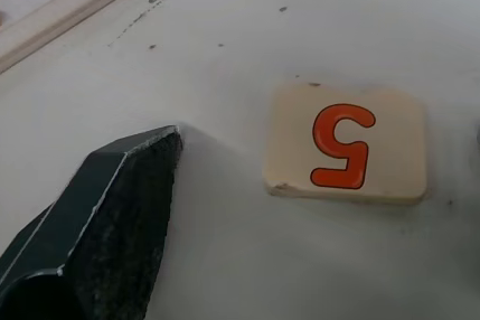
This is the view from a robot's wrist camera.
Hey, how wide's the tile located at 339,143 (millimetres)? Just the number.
35

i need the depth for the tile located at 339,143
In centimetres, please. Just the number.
9.8

